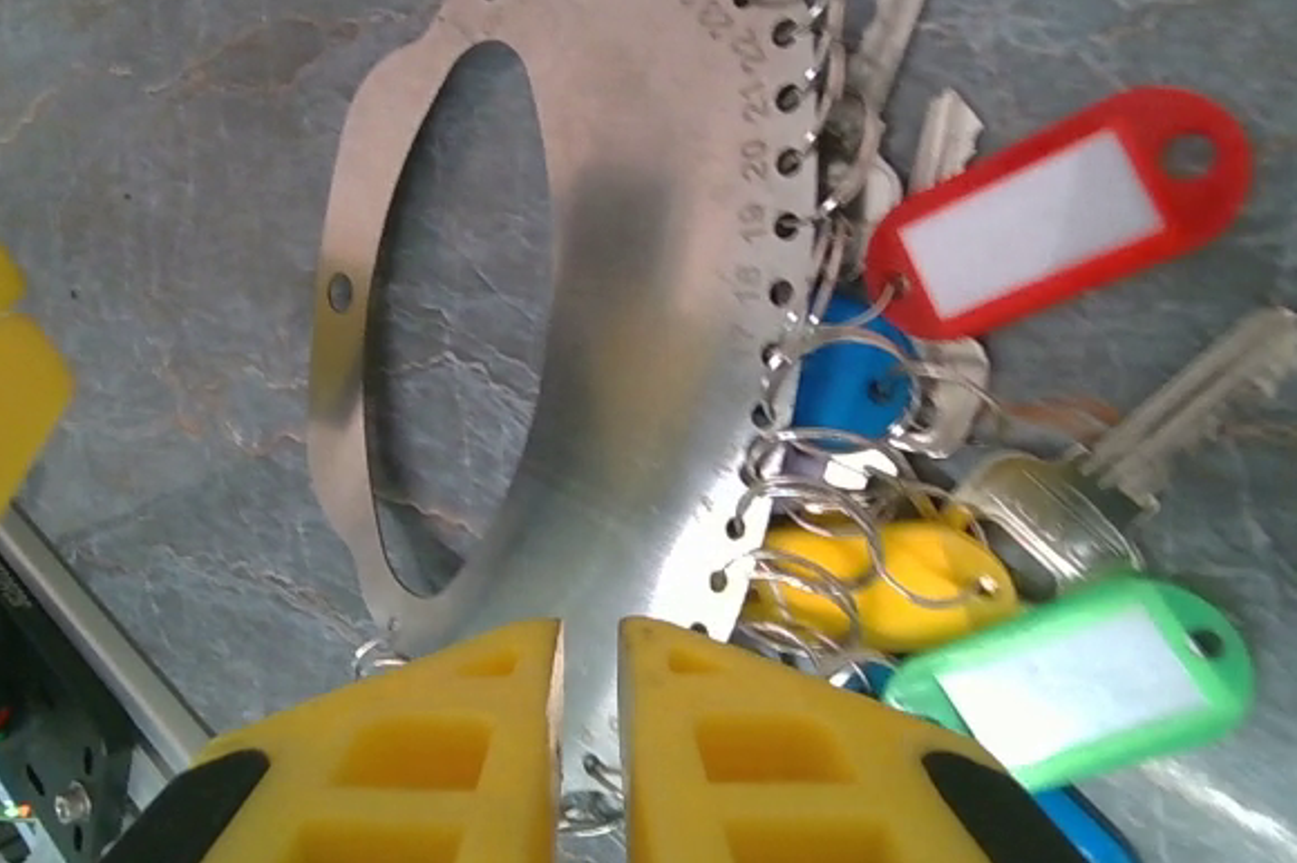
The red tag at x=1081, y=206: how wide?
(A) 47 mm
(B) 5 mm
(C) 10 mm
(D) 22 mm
(D) 22 mm
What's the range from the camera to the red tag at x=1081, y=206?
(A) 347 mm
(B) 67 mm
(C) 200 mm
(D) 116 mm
(D) 116 mm
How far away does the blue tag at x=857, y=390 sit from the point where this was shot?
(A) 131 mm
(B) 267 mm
(A) 131 mm
